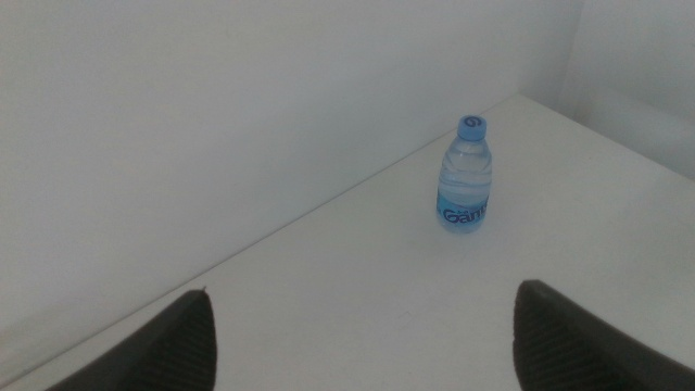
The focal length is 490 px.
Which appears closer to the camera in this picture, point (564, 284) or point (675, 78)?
point (564, 284)

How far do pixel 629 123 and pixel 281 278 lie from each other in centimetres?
69.1

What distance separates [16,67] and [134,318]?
0.345m

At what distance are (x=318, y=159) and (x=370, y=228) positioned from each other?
0.127m

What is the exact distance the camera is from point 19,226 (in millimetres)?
468

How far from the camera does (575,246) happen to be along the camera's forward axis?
2.089 feet

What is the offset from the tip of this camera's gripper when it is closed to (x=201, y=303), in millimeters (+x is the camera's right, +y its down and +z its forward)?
(-36, -7, -11)

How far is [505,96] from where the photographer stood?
87.8 centimetres

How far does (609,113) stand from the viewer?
0.924 metres

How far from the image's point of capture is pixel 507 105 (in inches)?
34.87

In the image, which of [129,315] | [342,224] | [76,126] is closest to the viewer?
[76,126]

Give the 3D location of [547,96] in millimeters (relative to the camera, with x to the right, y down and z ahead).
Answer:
(391, -195, 964)

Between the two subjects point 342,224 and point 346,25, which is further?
point 342,224

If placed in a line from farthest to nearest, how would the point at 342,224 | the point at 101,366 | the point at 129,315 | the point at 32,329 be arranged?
the point at 342,224 > the point at 129,315 > the point at 32,329 > the point at 101,366

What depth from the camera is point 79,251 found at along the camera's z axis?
0.528 m

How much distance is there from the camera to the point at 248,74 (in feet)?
1.746

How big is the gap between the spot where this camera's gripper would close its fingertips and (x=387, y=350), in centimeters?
48.2

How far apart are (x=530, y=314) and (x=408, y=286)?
0.536 m

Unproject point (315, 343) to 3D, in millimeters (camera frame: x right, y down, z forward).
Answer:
(-39, 179, 596)

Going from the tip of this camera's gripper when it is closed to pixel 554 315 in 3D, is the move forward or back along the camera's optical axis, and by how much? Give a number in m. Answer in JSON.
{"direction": "back", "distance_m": 0.021}

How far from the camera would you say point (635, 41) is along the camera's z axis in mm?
812

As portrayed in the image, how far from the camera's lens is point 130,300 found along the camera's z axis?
2.008ft

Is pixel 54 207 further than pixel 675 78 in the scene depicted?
No

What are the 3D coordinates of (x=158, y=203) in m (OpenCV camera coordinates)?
(-0.214, 0.009, 0.558)

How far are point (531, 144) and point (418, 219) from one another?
0.245 m

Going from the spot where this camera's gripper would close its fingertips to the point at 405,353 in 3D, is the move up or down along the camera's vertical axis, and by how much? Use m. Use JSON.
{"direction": "down", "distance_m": 0.151}

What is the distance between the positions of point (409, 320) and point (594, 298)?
0.708 ft
